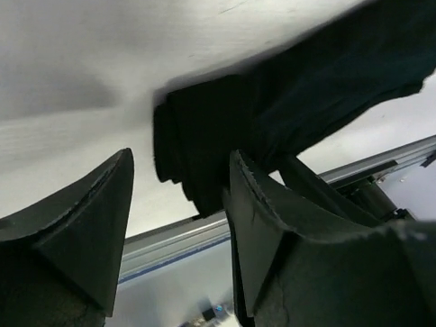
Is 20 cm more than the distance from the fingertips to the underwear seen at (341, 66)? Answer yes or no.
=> yes
